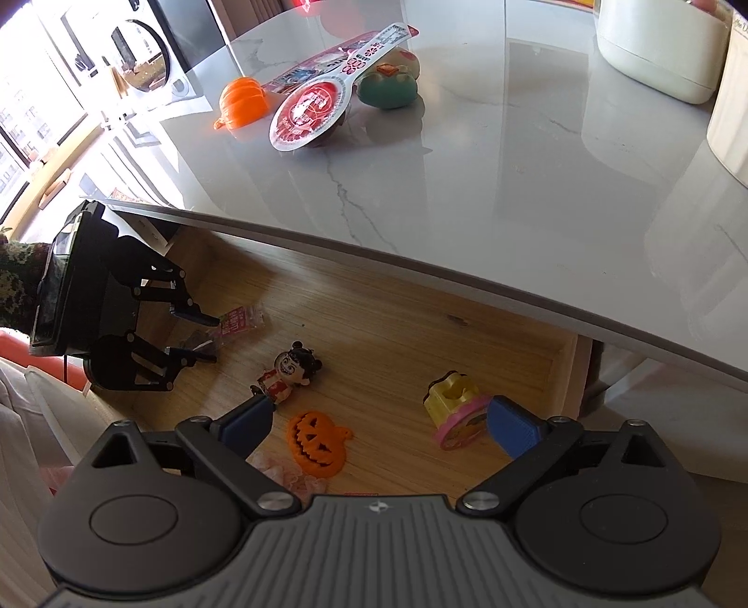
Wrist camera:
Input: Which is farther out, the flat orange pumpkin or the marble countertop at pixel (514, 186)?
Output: The flat orange pumpkin is farther.
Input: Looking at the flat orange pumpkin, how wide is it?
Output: Close to 1.9 inches.
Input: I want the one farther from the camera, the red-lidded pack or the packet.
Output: The packet is further.
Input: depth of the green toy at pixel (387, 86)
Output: It's about 6.7 inches away.
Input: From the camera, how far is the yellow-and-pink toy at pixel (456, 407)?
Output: The yellow-and-pink toy at pixel (456, 407) sits about 8.7 inches away.
